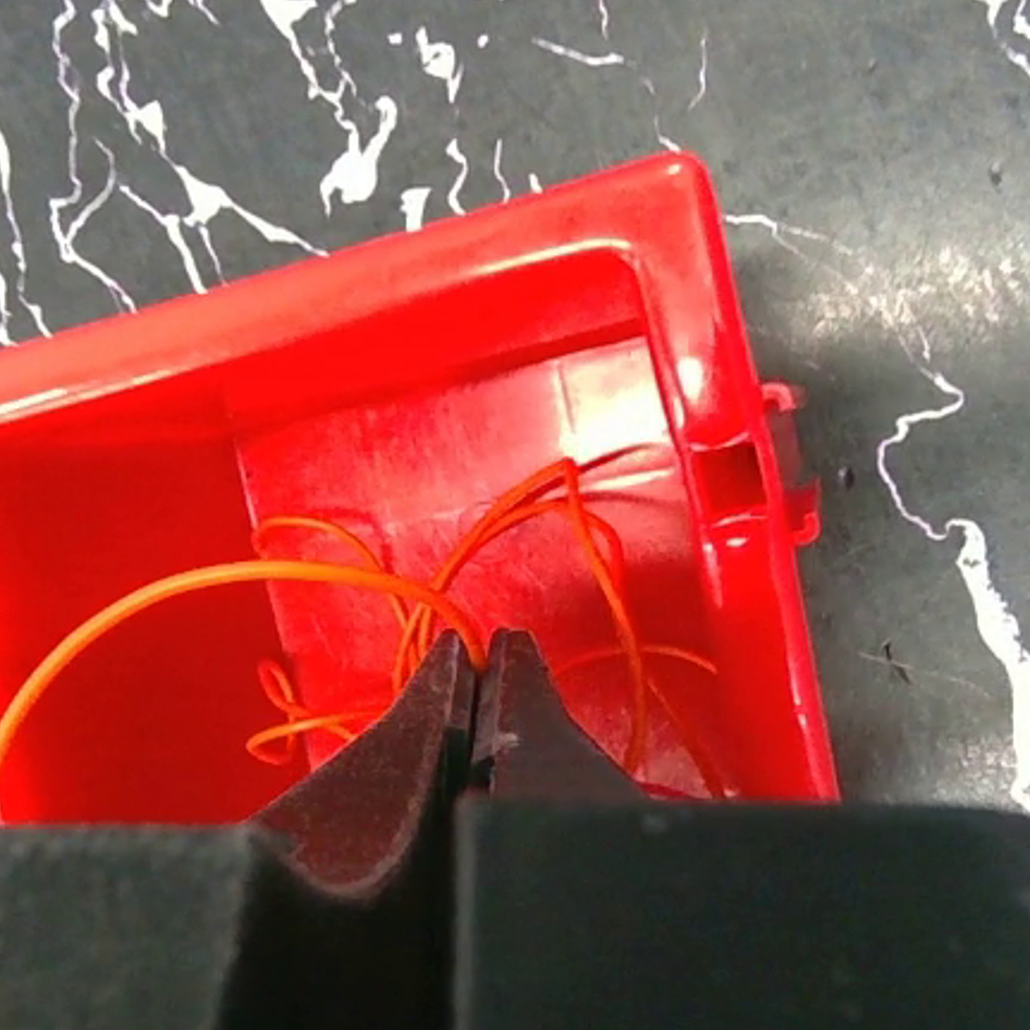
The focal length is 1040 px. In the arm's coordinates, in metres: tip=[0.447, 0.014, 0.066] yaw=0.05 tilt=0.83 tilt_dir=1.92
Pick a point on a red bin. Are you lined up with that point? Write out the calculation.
Red bin: at (730, 407)
Going straight down, the gripper lands at: (572, 603)
Error right in the image ~ 0.038 m
Error up in the image ~ 0.034 m
Image right, in the arm's axes = (cos(yaw), sin(yaw)) = (cos(0.05), sin(0.05)) = (0.999, 0.050)
Image up, in the arm's axes = (-sin(yaw), cos(yaw)) = (-0.050, 0.999)
Move = error right * image right + error up * image up = 0.038 * (0.999, 0.050) + 0.034 * (-0.050, 0.999) = (0.036, 0.036) m
Target = tip + move = (0.447, 0.014) + (0.036, 0.036) = (0.483, 0.050) m
Distance to move = sqrt(0.036**2 + 0.036**2) = 0.051 m
Lined up (within 0.02 m)? 0.051 >= 0.02, so no
